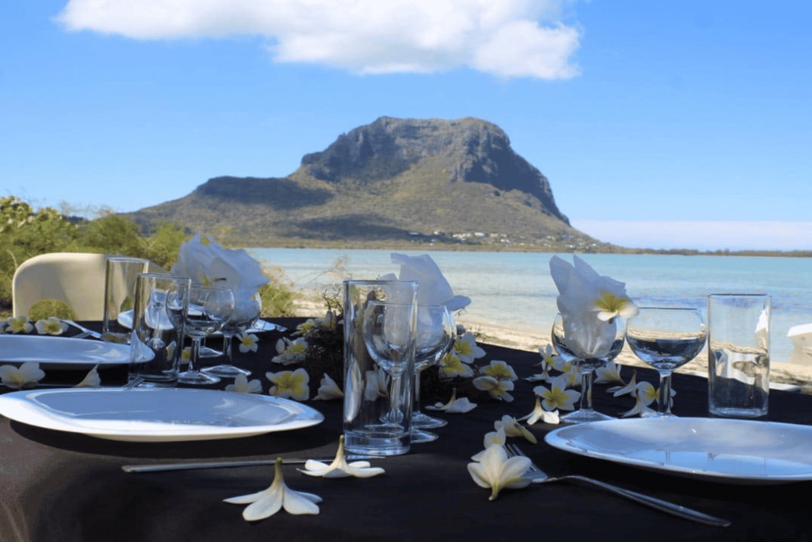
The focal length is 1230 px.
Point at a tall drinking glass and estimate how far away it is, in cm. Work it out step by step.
Position in the image: (379, 365)
Edge pixels: (376, 454), (381, 280)
Size in pixels = √((381 - 376)² + (454 - 280)²) = 174 px
True size ≈ 14.2 cm
Depth = focal length · true size / size in pixels = 1230 · 14.2 / 174 = 100.4 cm
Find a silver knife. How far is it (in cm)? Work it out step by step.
Position in the image: (233, 462)
Edge pixels: (121, 467), (381, 457)
Size in pixels = √((381 - 121)² + (467 - 457)²) = 260 px
True size ≈ 20.2 cm
Depth = focal length · true size / size in pixels = 1230 · 20.2 / 260 = 95.6 cm
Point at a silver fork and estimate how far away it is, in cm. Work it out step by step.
Position in the image: (622, 491)
Edge pixels: (508, 456), (729, 524)
Size in pixels = √((729 - 508)² + (524 - 456)²) = 231 px
True size ≈ 16.2 cm
Depth = focal length · true size / size in pixels = 1230 · 16.2 / 231 = 86.3 cm
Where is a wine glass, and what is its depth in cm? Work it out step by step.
Position in the image: (428, 357)
Edge pixels: (420, 441), (438, 305)
Size in pixels = √((438 - 420)² + (441 - 305)²) = 137 px
True size ≈ 12.6 cm
Depth = focal length · true size / size in pixels = 1230 · 12.6 / 137 = 113.1 cm
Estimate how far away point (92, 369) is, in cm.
138.0
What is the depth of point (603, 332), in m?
1.21
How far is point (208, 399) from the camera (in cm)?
117.8
